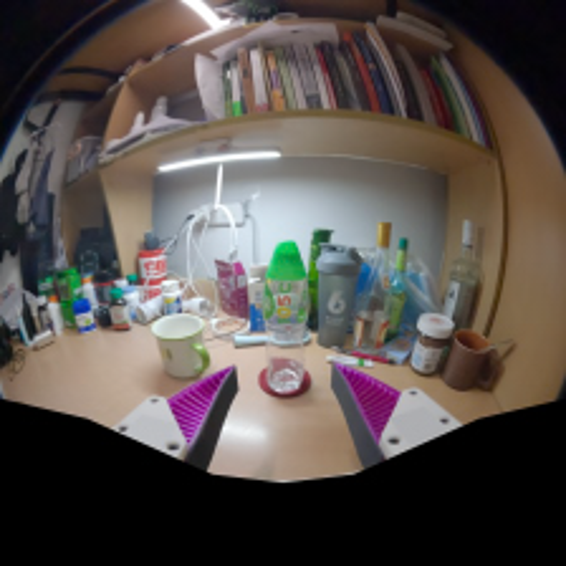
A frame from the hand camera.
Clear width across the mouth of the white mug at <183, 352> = 4 inches
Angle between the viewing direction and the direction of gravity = 74 deg
